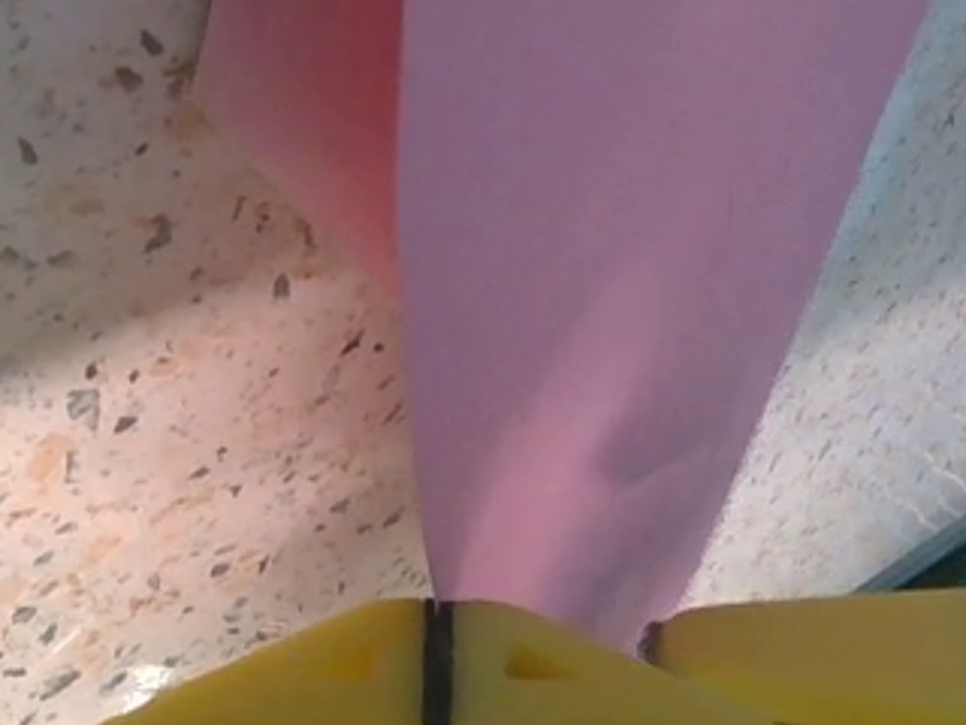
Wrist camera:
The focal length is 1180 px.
For the fingers to point straight at the pink sheet located at (665, 110), how much horizontal and vertical travel is needed? Use a full sentence.
Pointing the fingers straight at the pink sheet located at (665, 110) calls for a shift of 2.2 centimetres to the right and 3.0 centimetres up.
how far ahead of the gripper tips is the pink sheet located at (665, 110) along its axis
Use a full sentence.
Along where the gripper points, the separation between its tips and the pink sheet located at (665, 110) is 4.3 centimetres.
